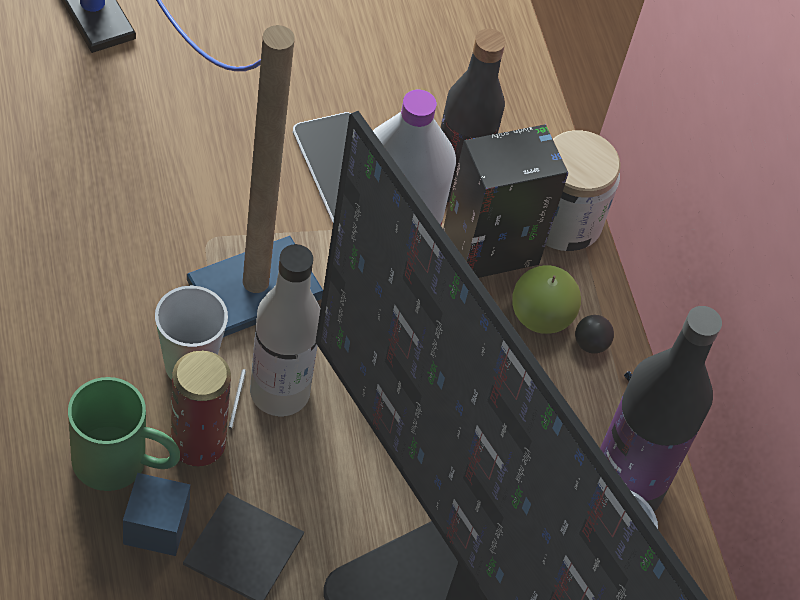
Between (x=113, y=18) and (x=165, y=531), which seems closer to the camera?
(x=165, y=531)

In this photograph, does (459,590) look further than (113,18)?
No

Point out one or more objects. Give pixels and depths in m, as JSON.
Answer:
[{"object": "can", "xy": [200, 407], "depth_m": 1.644}, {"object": "bottle", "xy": [663, 410], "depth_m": 1.605}]

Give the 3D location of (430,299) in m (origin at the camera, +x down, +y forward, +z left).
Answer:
(0.000, 1.399, -0.024)

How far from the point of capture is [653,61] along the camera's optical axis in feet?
8.041

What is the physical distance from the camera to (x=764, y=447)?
2244mm

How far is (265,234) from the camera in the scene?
175.8cm

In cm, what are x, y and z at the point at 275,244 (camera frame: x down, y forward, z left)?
(-5.8, 187.8, 12.9)

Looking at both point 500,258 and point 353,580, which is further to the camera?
point 500,258

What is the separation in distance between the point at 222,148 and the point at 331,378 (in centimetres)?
30.7

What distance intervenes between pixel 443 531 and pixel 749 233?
0.801 meters

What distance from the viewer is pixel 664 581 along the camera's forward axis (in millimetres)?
1233

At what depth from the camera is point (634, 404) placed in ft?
5.330

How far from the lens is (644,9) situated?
2.460 meters

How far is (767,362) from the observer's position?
86.79 inches

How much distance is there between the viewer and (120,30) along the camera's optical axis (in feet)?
6.602

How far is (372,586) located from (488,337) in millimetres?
435

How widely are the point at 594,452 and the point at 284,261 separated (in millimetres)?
444
